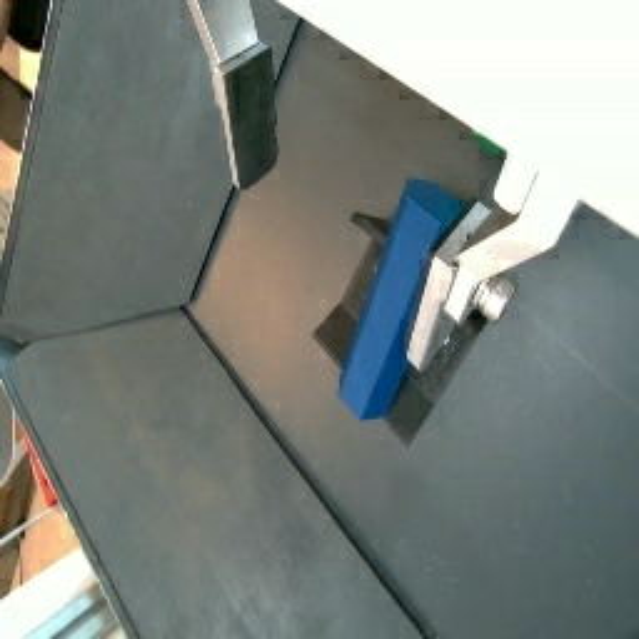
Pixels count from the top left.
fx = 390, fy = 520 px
What is the distance between the camera and the surface at (400, 405)? (Unit: m) Return JSON.
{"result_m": 0.360}

For the log: distance between the surface at (348, 575) and the surface at (373, 425)? (Unit: m) Return JSON.
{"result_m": 0.120}

The surface at (410, 435) is how far from the surface at (400, 405)? (Unit: m) Return JSON.
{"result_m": 0.022}

Which is the more distant of the surface at (410, 435) and the surface at (348, 575)? Return JSON.
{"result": "surface at (348, 575)"}

Tell me if the surface at (373, 425) is nearer to the camera than 1 m. Return JSON.
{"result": true}

So how far away from us is the surface at (183, 205) in this picture? (Unit: m) Return JSON.
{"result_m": 0.457}

How far off is the surface at (365, 617) from the surface at (98, 265)? (Unit: m) Return JSON.
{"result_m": 0.426}

distance from camera to the surface at (365, 617)? (Unit: m) Return JSON.
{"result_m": 0.387}

